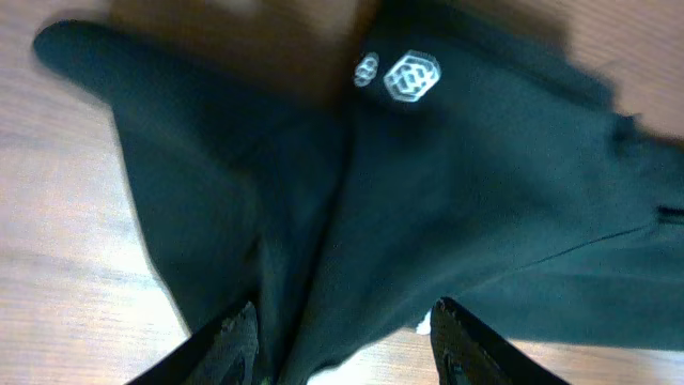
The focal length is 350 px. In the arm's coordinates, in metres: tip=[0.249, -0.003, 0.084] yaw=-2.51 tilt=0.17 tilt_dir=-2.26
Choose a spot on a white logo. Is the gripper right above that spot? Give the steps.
White logo: at (414, 74)
Going straight down, the gripper lands at: (315, 195)
Gap right in the image ≈ 0.047 m
Gap up in the image ≈ 0.056 m
Image right, in the arm's axes = (cos(yaw), sin(yaw)) = (cos(-2.51), sin(-2.51)) = (-0.807, -0.590)
Image up, in the arm's axes = (-sin(yaw), cos(yaw)) = (0.590, -0.807)
Move = gap right × image right + gap up × image up = 0.047 × (-0.807, -0.590) + 0.056 × (0.590, -0.807) = (-0.005, -0.073) m
New position = tip + move = (0.249, -0.003) + (-0.005, -0.073) = (0.244, -0.076) m
Length of the move = √((-0.005)² + (-0.073)²) = 0.073 m
Lined up (within 0.02 m)? 0.073 ≥ 0.02, so no
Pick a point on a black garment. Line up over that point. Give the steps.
Black garment: at (487, 196)
Going straight down, the gripper lands at: (315, 195)
Gap right in the image ≈ 0.093 m
Gap up in the image ≈ -0.006 m
Image right, in the arm's axes = (cos(yaw), sin(yaw)) = (cos(-2.51), sin(-2.51)) = (-0.807, -0.590)
Image up, in the arm's axes = (-sin(yaw), cos(yaw)) = (0.590, -0.807)
Move = gap right × image right + gap up × image up = 0.093 × (-0.807, -0.590) + (-0.006) × (0.590, -0.807) = (-0.079, -0.050) m
New position = tip + move = (0.249, -0.003) + (-0.079, -0.050) = (0.170, -0.053) m
Length of the move = √((-0.079)² + (-0.050)²) = 0.093 m
Lined up before the move (within 0.02 m)? 0.093 ≥ 0.02, so no
